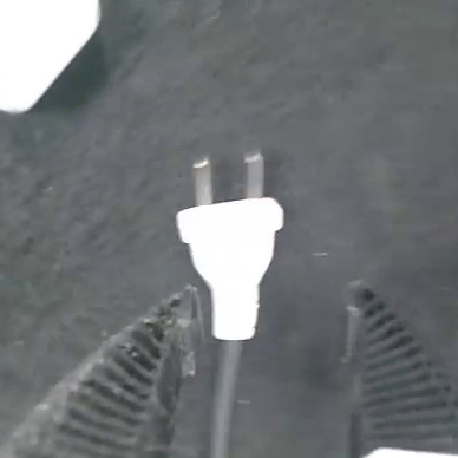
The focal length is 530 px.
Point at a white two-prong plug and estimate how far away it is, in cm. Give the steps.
Location: (229, 236)
Edges: (193, 260), (276, 232)
Apparent span = √((276 − 193)² + (260 − 232)²) = 88 px
Physical span ≈ 2.3 cm
Depth = focal length × physical span / apparent span = 530 × 2.3 / 88 = 13.9 cm
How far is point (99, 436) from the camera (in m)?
0.086
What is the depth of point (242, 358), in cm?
15.5
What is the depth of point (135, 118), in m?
0.135
